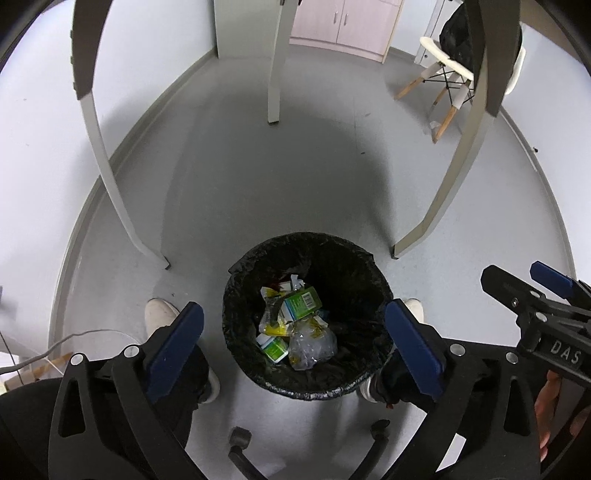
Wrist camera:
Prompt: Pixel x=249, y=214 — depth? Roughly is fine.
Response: 64 cm.

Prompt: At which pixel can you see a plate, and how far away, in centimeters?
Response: Not in view.

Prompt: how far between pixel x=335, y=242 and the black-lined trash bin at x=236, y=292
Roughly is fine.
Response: 17 cm.

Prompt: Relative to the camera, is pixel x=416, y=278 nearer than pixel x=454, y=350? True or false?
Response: False.

